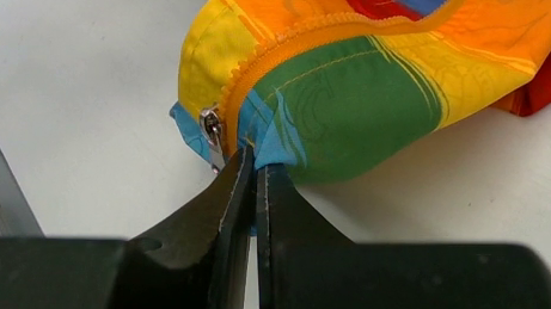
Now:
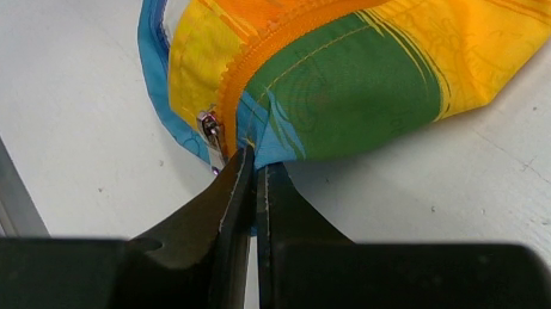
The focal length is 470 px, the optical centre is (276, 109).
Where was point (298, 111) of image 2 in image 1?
moved
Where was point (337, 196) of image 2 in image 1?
hidden
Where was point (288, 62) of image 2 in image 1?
moved
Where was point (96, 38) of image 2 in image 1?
[125, 141]
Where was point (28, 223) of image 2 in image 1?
hidden
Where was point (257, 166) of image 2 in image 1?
on the gripper
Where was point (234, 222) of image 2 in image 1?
on the gripper
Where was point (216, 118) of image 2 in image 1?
moved
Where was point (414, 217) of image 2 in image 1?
hidden
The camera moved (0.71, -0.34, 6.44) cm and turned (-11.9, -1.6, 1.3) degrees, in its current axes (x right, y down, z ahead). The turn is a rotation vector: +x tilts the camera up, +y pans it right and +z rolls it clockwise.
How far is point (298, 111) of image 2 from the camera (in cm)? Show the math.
Match in image 1: it moved, so can't triangulate
Estimated depth ≈ 13.3 cm
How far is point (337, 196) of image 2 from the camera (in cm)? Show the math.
Match in image 1: hidden, so can't triangulate
Estimated depth ≈ 18.1 cm
